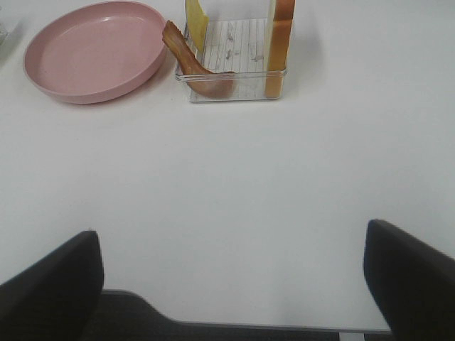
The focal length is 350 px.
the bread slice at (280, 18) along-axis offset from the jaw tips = 0.281m
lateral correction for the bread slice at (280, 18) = Right
